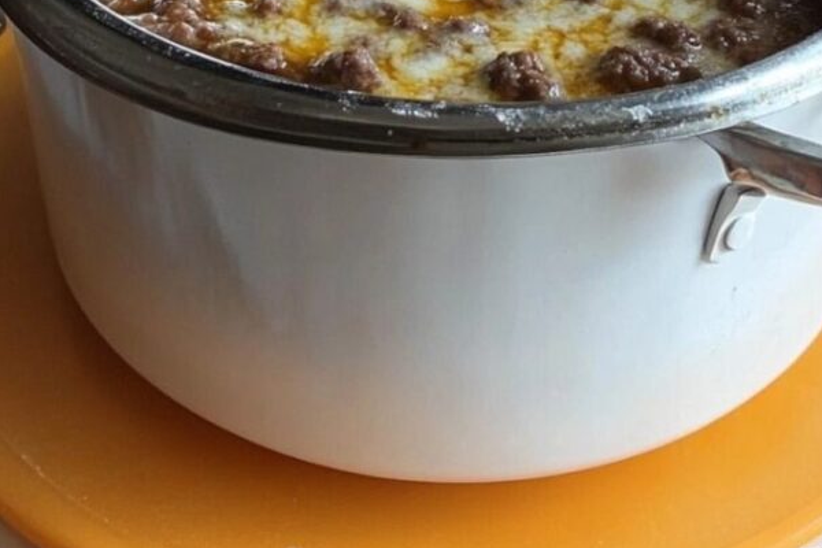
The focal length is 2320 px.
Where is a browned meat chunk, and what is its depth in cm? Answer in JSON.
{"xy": [641, 69], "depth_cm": 57.5}
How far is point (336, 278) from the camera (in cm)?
52.3
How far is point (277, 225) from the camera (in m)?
0.520
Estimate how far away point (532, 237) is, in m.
0.515
